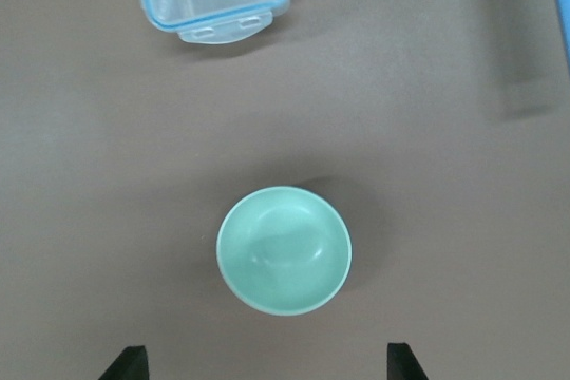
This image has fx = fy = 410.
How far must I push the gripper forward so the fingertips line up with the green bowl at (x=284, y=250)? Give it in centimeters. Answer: 28.6 cm.
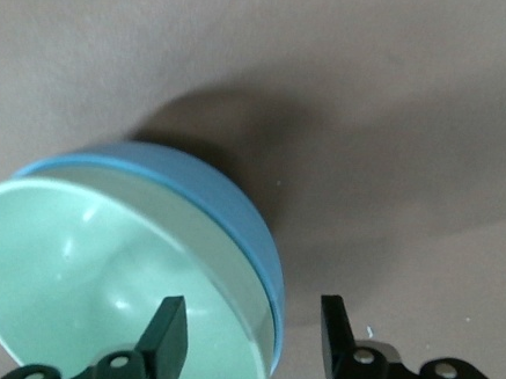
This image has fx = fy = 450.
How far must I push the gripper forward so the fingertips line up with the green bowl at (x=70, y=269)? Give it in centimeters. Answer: 5.3 cm.
